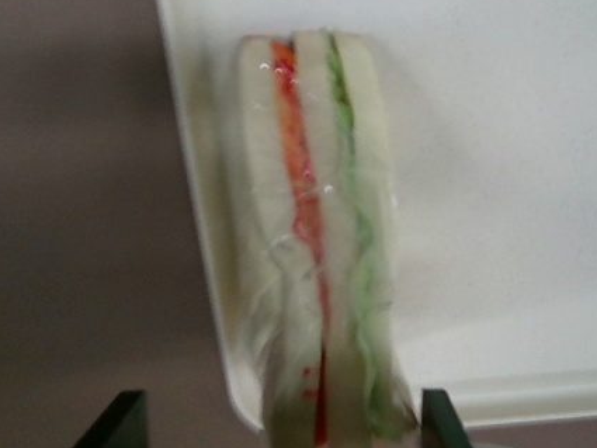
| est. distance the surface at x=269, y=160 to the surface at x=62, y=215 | 12 centimeters. |
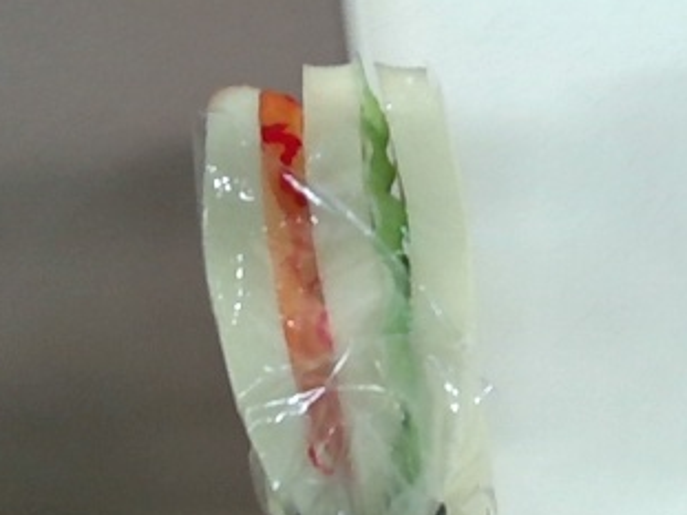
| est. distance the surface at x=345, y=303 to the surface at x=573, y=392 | 18 centimeters. |
